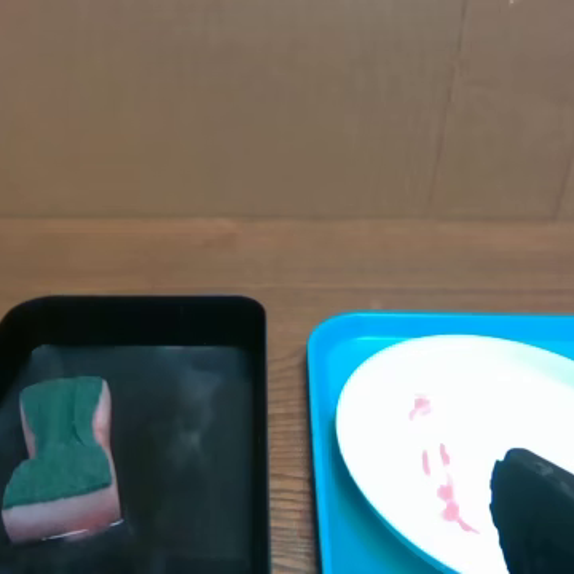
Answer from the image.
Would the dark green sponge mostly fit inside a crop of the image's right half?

no

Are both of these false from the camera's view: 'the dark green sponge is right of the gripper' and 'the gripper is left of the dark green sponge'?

yes

